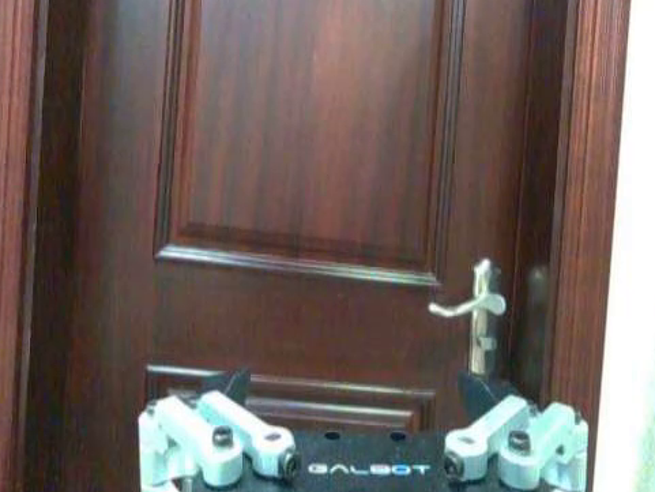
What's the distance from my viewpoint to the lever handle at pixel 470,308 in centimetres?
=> 65.9 cm
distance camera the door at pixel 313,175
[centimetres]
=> 68.7 cm
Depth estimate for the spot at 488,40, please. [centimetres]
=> 69.7 cm
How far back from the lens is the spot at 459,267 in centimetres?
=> 70.3 cm
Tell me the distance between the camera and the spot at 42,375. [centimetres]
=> 60.8 cm
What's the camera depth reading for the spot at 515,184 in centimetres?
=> 70.0 cm
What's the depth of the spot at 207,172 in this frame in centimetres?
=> 67.7 cm
